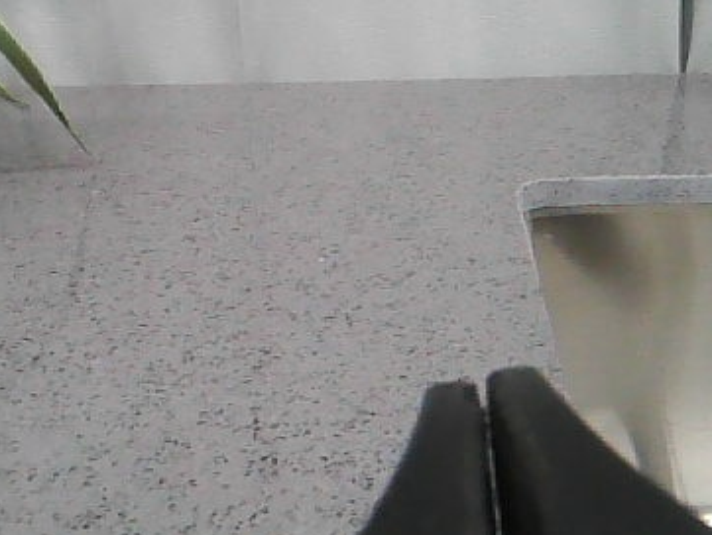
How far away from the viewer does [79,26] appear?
0.575 metres

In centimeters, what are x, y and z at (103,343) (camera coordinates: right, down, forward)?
(-8.3, 2.5, 32.7)

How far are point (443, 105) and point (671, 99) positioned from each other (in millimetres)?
127

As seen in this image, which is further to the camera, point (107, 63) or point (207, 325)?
point (107, 63)

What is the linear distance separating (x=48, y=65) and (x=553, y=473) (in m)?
0.556

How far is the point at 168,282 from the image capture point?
0.363 m

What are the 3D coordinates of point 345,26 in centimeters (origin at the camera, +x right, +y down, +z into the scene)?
(-0.6, -14.2, 56.6)

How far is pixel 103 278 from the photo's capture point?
367 mm

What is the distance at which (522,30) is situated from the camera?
564 mm

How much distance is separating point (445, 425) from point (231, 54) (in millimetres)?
499

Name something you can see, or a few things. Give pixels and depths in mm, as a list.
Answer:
- speckled counter (138, 378): 308 mm

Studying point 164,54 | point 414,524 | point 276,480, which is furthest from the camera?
point 164,54

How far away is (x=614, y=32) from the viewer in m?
0.561

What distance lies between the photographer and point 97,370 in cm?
31.2

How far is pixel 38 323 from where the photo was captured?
0.341 m

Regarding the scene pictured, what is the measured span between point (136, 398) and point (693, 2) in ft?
1.361

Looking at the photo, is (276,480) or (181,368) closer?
(276,480)

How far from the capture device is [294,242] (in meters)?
0.386
